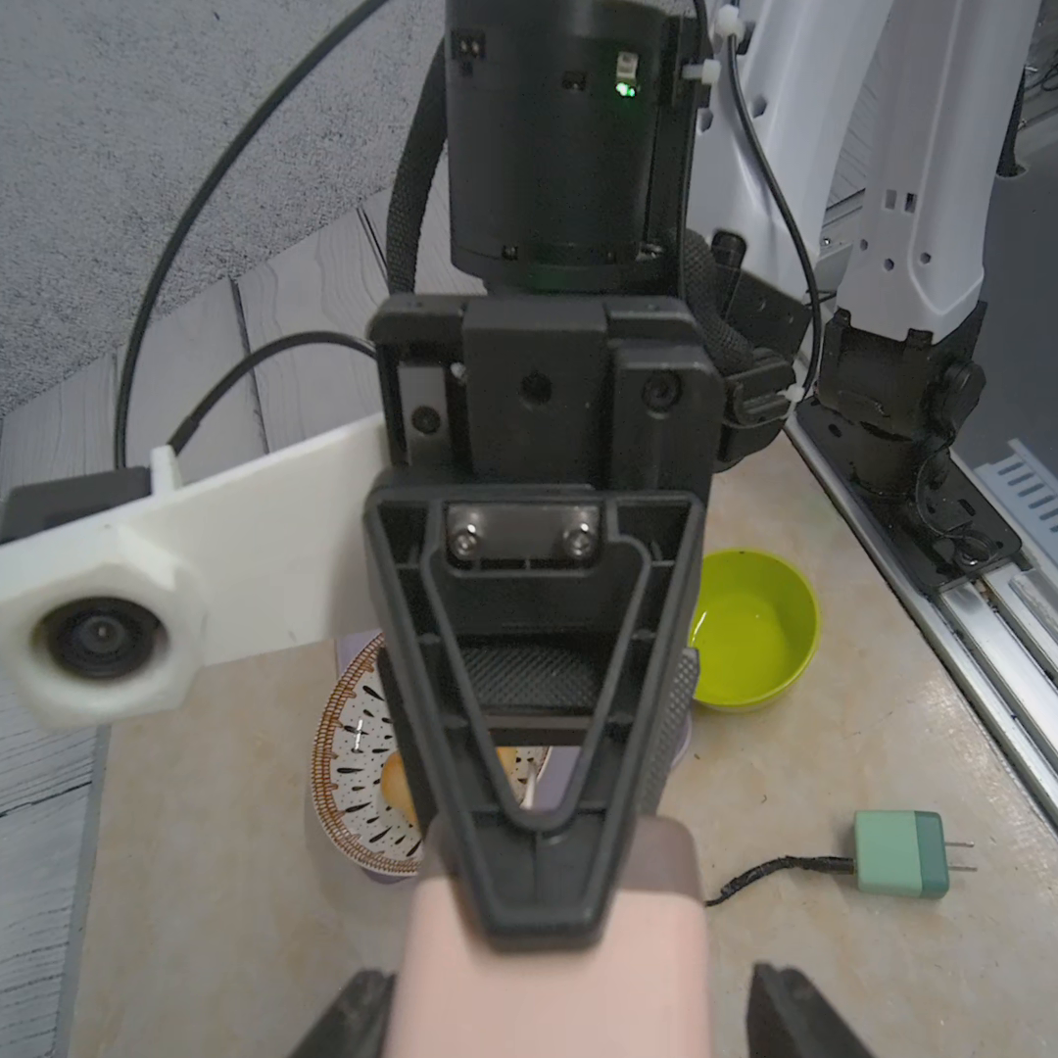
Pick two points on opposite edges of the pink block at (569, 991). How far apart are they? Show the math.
Real size ≈ 3.8 cm
Edge pixels: (397, 991), (709, 991)
Size in pixels = 709 - 397 = 312 px
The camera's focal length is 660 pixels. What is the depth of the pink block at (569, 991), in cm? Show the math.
Distance = focal length × real size / size in pixels = 660 × 3.8 / 312 = 8.0 cm
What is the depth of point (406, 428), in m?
0.124
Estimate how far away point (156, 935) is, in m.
0.522
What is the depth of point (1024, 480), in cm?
46.6
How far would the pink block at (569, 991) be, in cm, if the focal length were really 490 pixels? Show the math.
Distance = focal length × real size / size in pixels = 490 × 3.8 / 312 = 6.0 cm
